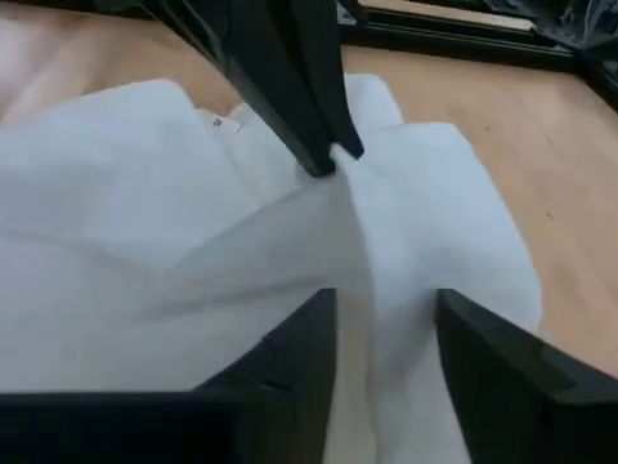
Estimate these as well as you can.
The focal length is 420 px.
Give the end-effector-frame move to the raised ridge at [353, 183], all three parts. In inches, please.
0.4 inches left; 1.2 inches up; 0.3 inches forward
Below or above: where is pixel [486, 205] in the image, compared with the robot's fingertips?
above
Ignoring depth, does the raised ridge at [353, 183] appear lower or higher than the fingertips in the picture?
higher
